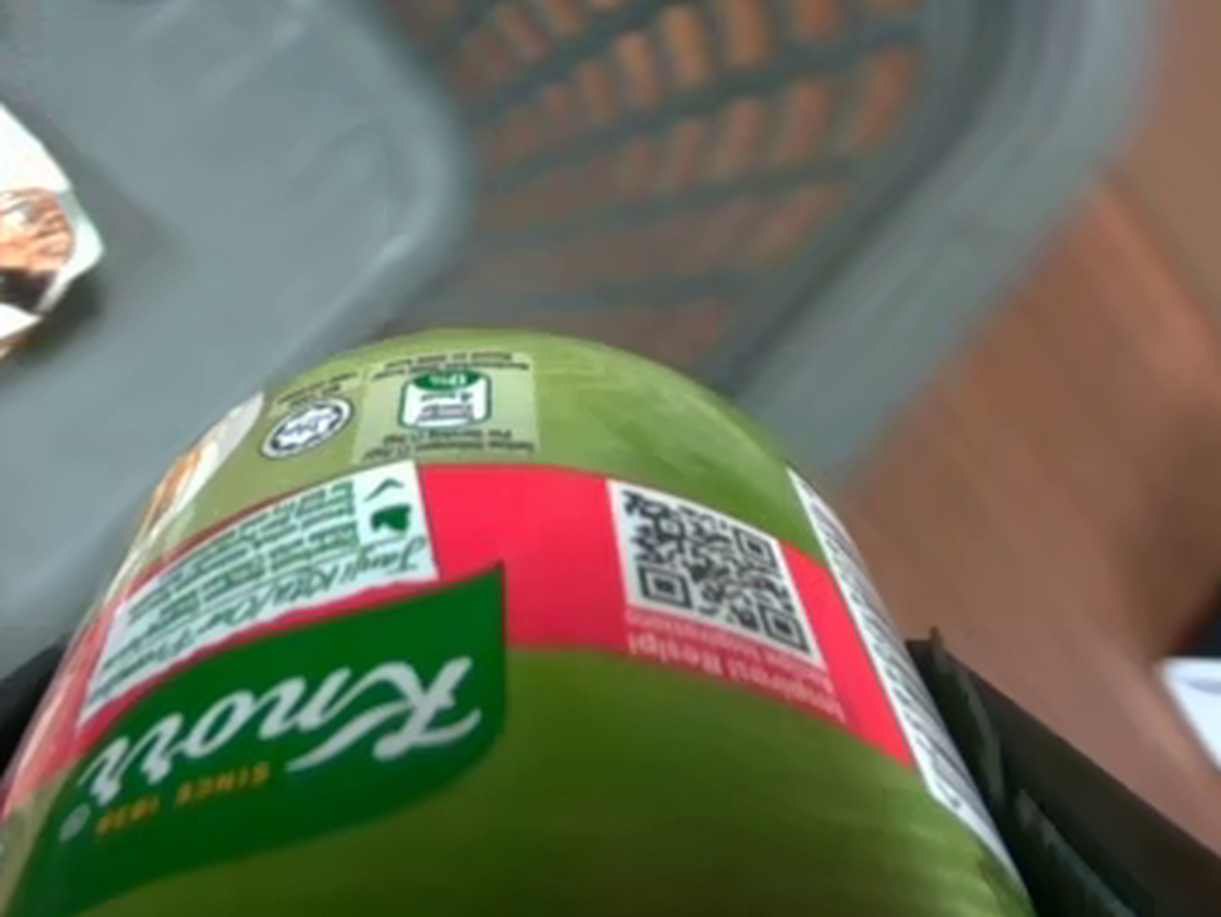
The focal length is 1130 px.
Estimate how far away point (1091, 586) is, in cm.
56.3
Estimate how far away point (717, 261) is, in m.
0.242
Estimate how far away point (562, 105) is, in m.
0.358
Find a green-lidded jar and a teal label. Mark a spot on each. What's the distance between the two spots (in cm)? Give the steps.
Green-lidded jar: pixel (489, 679), depth ≈ 6.2 cm
Teal label: pixel (330, 718), depth ≈ 6.1 cm
Gap in the image plane ≈ 0.9 cm
Depth gap = 6.2 - 6.1 = 0.1 cm
Total distance = √(gap in the image plane² + depth gap²) = √(0.9² + 0.1²) = 0.9 cm
